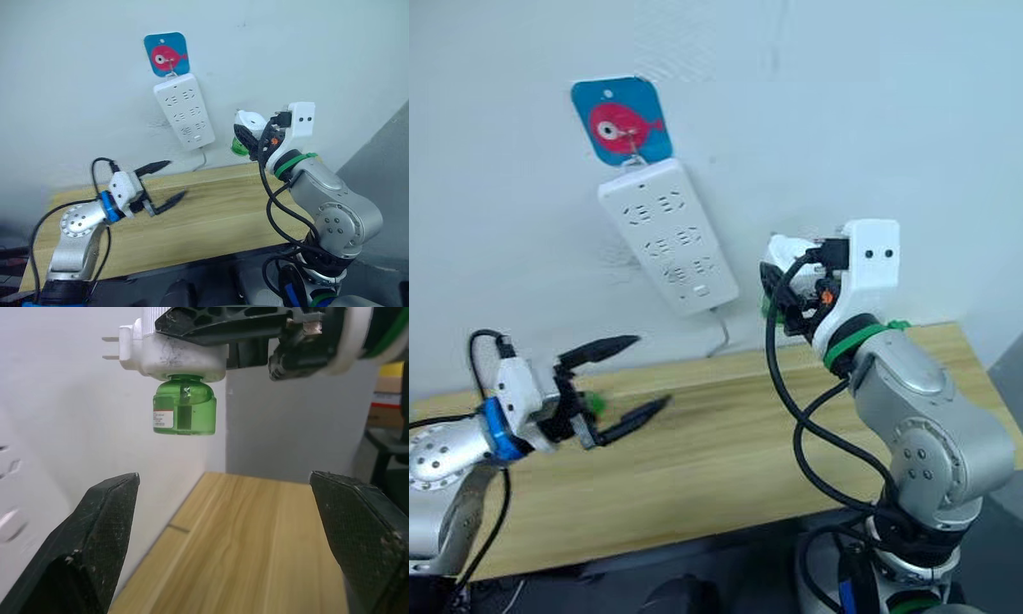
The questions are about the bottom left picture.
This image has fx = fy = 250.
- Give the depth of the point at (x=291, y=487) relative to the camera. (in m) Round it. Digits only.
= 0.56
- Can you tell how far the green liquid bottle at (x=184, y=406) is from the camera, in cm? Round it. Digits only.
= 14
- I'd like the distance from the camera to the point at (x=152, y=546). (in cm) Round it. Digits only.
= 42
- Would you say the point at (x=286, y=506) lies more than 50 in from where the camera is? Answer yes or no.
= No
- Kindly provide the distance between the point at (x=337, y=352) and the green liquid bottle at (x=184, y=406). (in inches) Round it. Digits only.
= 3
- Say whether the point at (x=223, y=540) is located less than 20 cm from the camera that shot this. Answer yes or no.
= No
